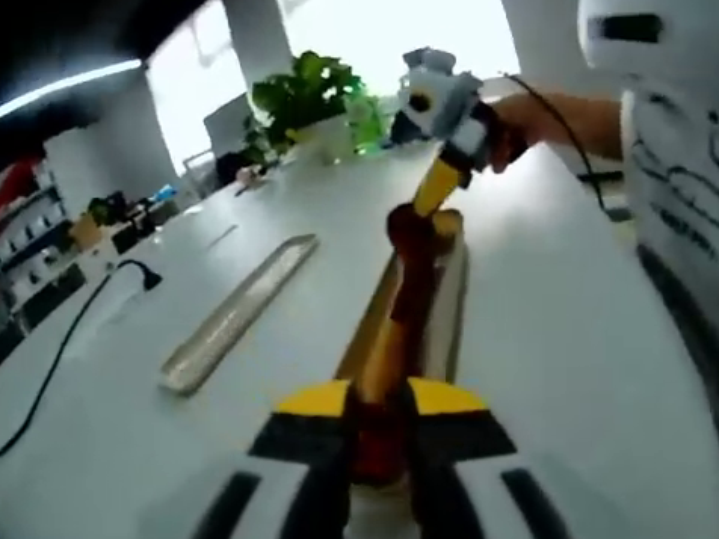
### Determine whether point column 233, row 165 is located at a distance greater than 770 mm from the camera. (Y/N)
Y

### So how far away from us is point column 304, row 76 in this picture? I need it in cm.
79.3 cm, roughly.

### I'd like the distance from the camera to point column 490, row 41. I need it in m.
About 1.728 m.

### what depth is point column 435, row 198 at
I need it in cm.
Approximately 23.6 cm.

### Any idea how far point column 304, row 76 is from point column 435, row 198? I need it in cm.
Best guess: 78.6 cm.

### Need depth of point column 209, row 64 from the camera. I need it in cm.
I'd say 263.8 cm.

